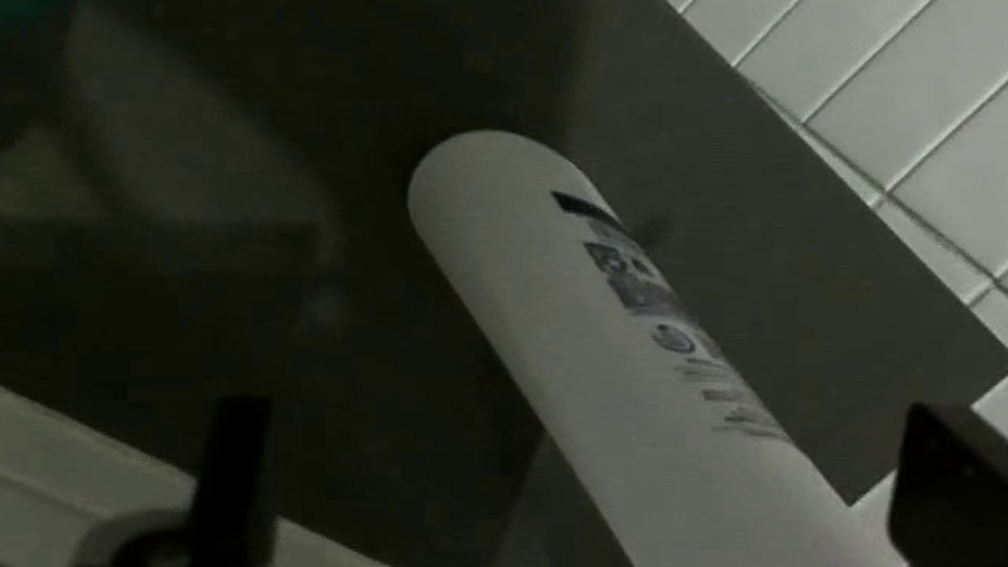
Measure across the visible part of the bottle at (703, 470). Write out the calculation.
Real size ≈ 4.4 cm
Edge pixels: (618, 542), (771, 413)
Size in the image = √((771 - 618)² + (542 - 413)²) = 200 px
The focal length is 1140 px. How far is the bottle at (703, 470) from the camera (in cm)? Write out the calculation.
Depth = focal length · real size / size in the image = 1140 · 4.4 / 200 = 25.1 cm
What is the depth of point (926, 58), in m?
0.56
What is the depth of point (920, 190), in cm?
52.7
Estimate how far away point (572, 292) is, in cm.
28.0
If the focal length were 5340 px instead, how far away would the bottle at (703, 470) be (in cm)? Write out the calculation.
Depth = focal length · real size / size in the image = 5340 · 4.4 / 200 = 117.5 cm
